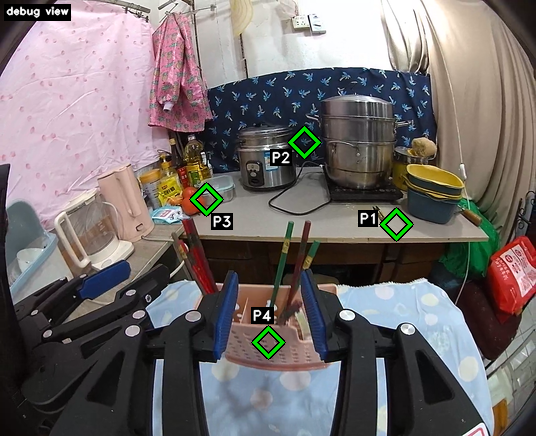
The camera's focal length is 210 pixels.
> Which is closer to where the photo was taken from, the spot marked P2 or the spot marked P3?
The spot marked P3
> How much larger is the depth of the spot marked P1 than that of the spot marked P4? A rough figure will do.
32 cm
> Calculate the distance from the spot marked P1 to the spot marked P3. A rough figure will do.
69 cm
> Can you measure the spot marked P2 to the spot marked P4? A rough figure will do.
99 cm
